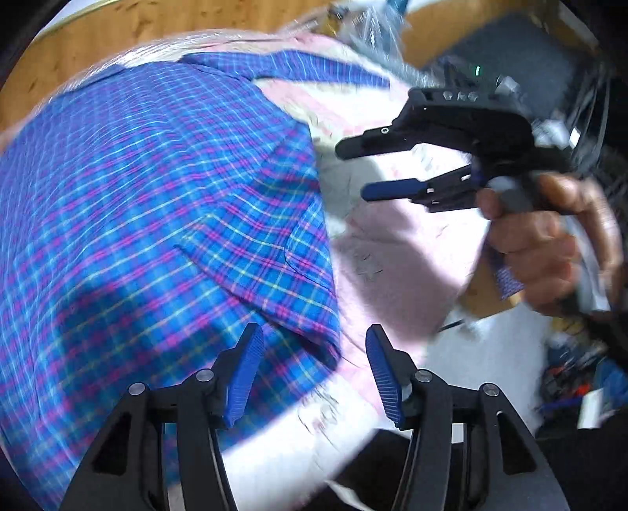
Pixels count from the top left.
The camera sees the point at (336, 72) at a depth of 28.6 centimeters.
Along the camera's viewing axis, the point at (475, 405) is 5.5 centimeters out.
The point at (398, 376) sits 7.1 centimeters from the camera.
The z-distance from the camera to the point at (286, 68) is 25.5 centimeters.
